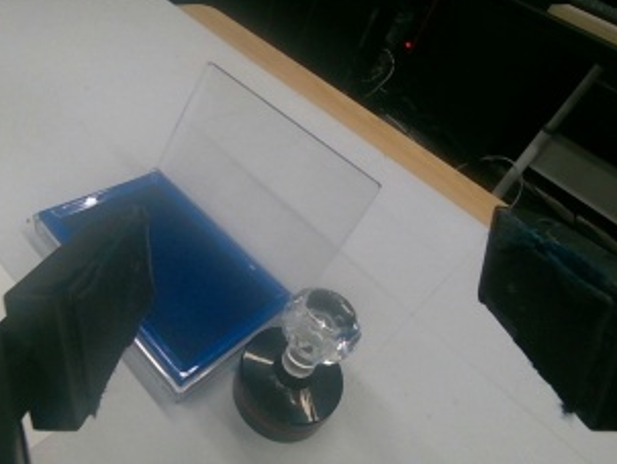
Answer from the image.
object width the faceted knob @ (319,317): 0.032 metres
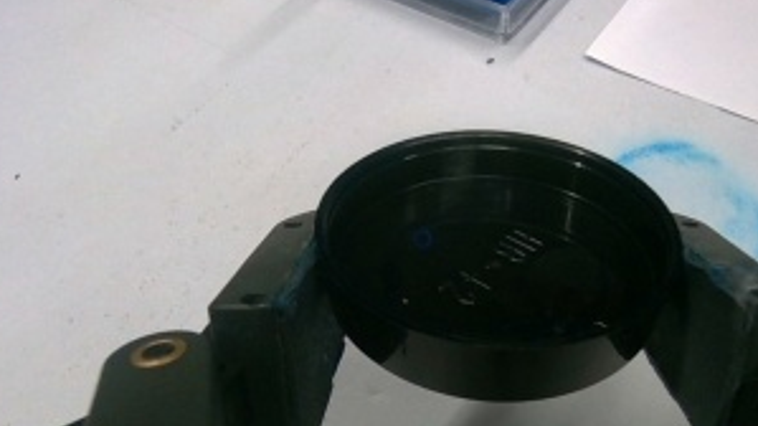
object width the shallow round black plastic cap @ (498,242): 0.056 metres
